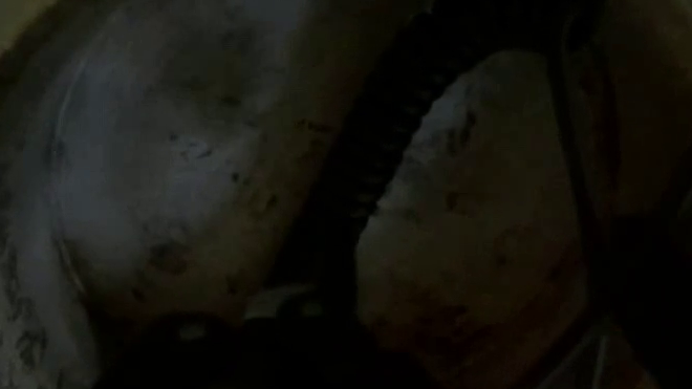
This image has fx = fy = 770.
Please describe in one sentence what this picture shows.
The picture is a very dark close-up of a black, curved, hose-like form in front of a pale, smudged surface, with indistinct dark shapes along the bottom.
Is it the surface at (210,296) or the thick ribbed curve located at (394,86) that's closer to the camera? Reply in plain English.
The thick ribbed curve located at (394,86) is in front.
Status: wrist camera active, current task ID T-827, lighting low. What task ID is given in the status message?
The task ID is T-827.
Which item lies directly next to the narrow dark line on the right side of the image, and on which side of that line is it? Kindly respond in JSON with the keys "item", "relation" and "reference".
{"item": "black curved form", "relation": "to the left of", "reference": "narrow dark line"}
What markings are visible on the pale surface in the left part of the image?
The pale surface bears scattered dark smudges and specks.
